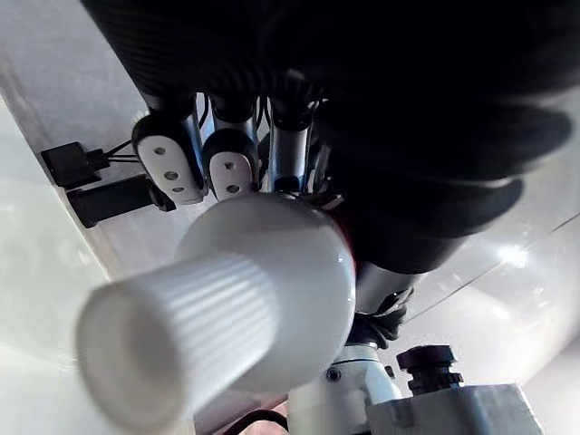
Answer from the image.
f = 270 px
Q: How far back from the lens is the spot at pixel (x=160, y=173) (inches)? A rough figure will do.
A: Approx. 4in.
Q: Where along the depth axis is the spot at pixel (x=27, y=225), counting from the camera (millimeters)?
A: Approx. 263mm.
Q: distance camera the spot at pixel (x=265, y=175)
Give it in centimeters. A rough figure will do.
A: Approx. 23cm.
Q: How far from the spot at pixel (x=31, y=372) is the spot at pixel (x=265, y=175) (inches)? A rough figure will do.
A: Approx. 12in.
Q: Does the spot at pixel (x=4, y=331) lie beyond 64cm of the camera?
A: No.
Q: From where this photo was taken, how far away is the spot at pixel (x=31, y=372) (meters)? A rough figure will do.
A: Approx. 0.27m.
